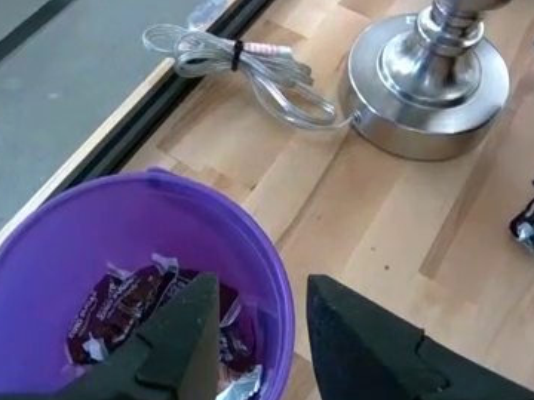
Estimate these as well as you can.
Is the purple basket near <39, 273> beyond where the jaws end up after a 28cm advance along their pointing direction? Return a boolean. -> false
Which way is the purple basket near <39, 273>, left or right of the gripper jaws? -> left
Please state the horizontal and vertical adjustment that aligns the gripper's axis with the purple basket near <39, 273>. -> left 10.6cm and down 6.2cm
